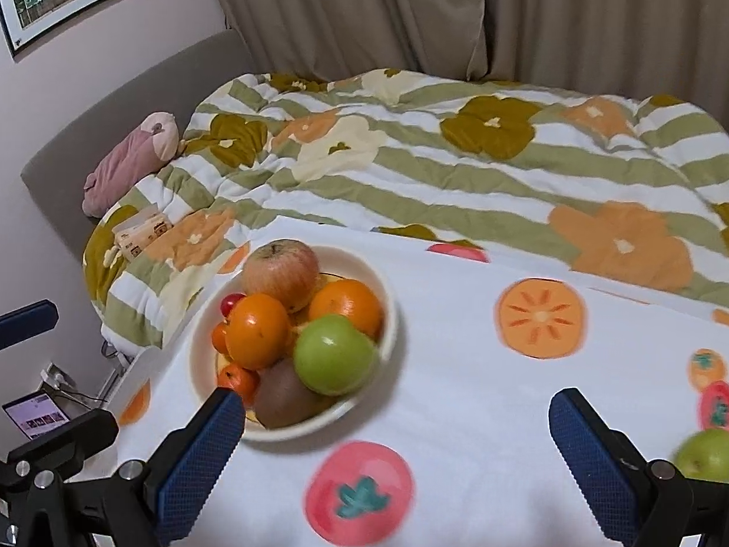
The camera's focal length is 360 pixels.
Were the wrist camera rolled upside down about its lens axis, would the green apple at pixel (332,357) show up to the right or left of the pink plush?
left
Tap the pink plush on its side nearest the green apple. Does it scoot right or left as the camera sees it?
left
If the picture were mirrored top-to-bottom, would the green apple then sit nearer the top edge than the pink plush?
yes
